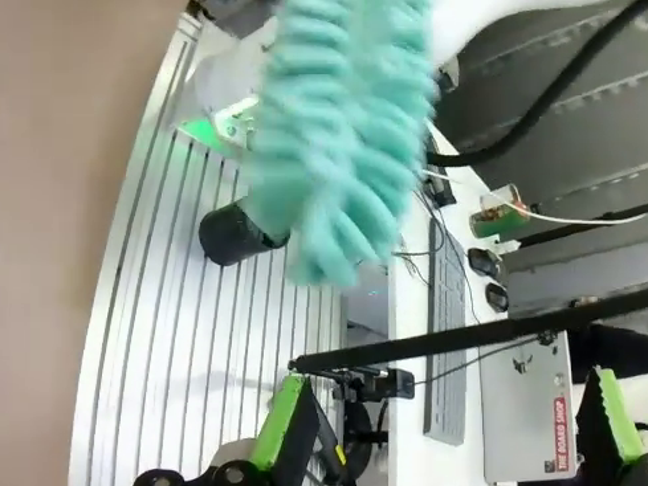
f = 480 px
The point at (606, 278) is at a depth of 2.31 meters.
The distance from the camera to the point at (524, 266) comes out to 2.64 meters.
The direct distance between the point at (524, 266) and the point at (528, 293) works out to 0.16 meters.
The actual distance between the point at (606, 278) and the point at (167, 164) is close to 2.44 meters.
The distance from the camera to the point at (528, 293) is 2.59 meters.
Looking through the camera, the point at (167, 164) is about 0.63 meters away.
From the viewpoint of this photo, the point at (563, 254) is 2.49 meters away.
